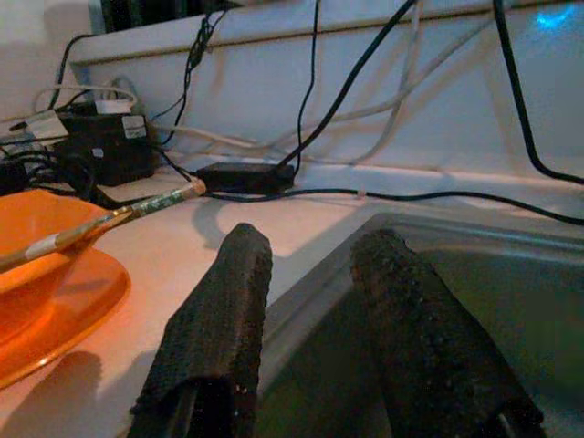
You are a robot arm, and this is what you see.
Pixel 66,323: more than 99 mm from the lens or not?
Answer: Yes.
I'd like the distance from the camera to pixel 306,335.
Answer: 223 mm.
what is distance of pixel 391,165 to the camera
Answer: 438 mm.
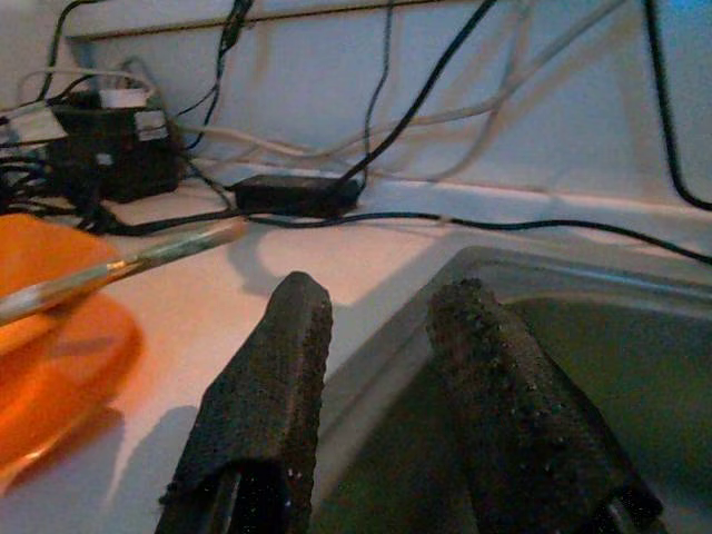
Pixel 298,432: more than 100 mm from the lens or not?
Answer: No.
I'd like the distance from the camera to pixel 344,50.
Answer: 425 mm.
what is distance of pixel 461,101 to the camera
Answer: 386 mm.
